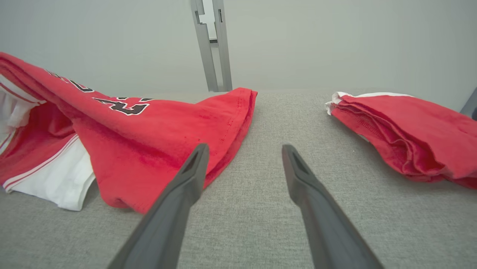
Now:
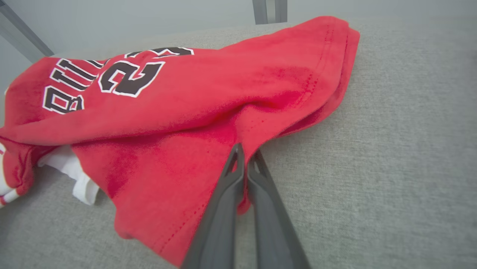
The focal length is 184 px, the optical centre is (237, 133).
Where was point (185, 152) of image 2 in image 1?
[123, 172]
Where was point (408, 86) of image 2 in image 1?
[274, 131]
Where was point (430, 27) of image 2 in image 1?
[302, 96]
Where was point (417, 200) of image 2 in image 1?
[260, 191]
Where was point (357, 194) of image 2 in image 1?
[228, 190]
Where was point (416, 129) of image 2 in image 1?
[270, 154]
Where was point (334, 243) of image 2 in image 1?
[209, 218]
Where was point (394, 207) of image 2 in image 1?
[247, 196]
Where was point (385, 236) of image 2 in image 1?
[238, 211]
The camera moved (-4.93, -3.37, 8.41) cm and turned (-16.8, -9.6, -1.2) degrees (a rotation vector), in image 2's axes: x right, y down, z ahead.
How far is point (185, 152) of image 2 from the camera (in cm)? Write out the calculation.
In image 1: (123, 172)
Lens distortion: small
Without the rotation = (123, 172) rotated by (16.8, 9.6, 1.2) degrees = (163, 115)
Disparity in y = 115 − 152 = -37 px
Pixels from centre = 115 − 133 = -18 px
Depth = (focal length × move down − pixels from centre × move ahead) ÷ disparity = (184 × (-3.37) − (-18) × 8.41) ÷ (-37) = (-620.08 − (-151.38)) ÷ (-37) = -468.7 ÷ (-37) = 12.7 cm
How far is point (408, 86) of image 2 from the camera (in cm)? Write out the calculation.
In image 1: (274, 131)
Lens distortion: too large to triangulate
Estimated depth ≈ 14.6 cm
